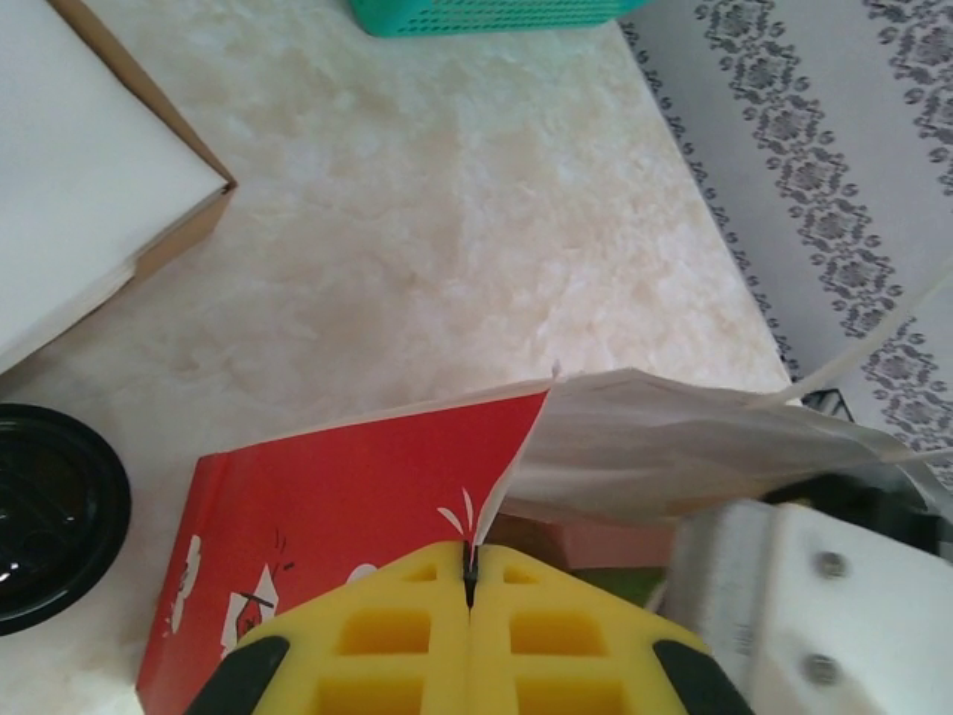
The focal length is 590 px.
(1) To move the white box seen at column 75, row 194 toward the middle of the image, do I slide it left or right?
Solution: right
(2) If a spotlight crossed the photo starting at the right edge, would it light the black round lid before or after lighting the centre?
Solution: after
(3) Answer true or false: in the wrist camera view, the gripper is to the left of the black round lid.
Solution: false
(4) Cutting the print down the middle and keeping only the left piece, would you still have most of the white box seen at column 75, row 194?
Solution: yes
